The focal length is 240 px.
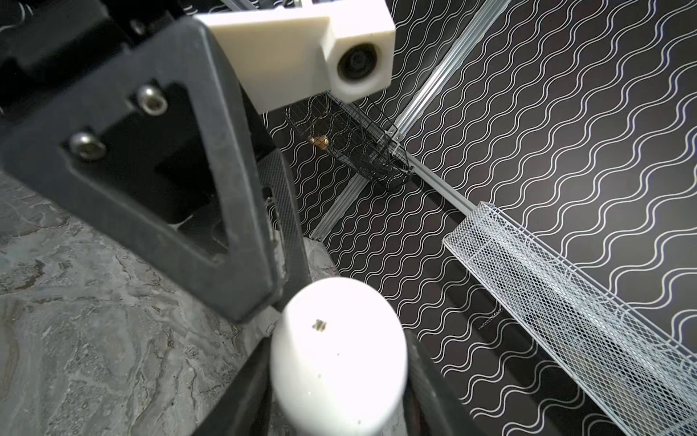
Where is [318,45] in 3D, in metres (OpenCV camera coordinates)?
(-0.007, -0.069, 0.108)

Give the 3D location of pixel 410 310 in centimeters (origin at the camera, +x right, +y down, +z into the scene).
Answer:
(19.8, 24.5, 64.3)

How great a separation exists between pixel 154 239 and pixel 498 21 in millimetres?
937

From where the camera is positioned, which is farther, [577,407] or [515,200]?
[515,200]

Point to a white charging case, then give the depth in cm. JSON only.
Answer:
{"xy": [339, 362], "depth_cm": 7.8}

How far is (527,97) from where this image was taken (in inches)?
23.19

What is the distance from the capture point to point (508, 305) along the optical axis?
39.9 centimetres

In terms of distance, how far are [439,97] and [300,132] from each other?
43.8cm

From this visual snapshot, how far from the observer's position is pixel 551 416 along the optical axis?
43.4 centimetres

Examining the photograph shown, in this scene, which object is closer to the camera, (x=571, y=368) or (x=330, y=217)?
(x=571, y=368)

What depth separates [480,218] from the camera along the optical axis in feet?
1.521

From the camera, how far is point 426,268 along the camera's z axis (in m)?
0.648

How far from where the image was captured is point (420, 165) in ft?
2.266

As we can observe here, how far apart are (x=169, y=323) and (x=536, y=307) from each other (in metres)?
0.550

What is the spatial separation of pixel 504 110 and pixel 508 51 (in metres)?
0.164

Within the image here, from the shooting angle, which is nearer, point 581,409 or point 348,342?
point 348,342

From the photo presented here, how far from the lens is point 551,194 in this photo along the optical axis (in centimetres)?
51.4

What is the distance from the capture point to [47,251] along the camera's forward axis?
321mm
